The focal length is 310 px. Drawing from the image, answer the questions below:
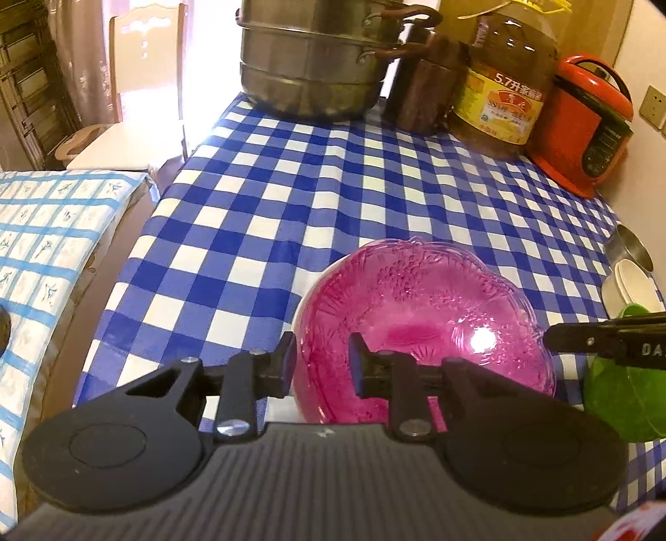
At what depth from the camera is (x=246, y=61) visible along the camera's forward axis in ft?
1.325

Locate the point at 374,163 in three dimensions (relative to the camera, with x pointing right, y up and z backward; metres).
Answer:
(0.068, 0.138, -0.410)

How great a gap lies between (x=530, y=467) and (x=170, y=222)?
0.321 metres

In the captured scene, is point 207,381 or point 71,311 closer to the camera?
point 207,381

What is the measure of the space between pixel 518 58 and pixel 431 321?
1.496 feet

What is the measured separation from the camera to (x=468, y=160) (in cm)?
47.2

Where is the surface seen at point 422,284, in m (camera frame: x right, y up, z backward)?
(0.078, -0.016, -0.242)

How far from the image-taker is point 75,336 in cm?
52.7

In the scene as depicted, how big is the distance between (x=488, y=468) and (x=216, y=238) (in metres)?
0.278

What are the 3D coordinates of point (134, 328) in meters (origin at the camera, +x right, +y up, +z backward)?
(-0.150, -0.051, -0.207)

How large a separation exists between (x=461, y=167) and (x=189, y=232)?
413 mm

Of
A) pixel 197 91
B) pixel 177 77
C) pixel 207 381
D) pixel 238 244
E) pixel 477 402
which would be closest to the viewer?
pixel 477 402

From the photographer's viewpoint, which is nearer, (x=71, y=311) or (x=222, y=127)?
(x=222, y=127)

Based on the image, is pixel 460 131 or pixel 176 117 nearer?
pixel 460 131

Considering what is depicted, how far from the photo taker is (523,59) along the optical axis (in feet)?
1.128

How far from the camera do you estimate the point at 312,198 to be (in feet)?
1.115

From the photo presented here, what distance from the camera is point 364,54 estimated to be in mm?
376

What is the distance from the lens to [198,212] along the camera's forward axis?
0.298 metres

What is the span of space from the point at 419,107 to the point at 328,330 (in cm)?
46.1

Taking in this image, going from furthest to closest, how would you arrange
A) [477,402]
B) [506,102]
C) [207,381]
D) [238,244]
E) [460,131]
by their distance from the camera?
1. [460,131]
2. [506,102]
3. [238,244]
4. [207,381]
5. [477,402]

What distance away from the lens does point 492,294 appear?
0.227 metres

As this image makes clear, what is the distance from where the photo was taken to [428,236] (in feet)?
1.092

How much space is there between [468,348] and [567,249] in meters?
0.310
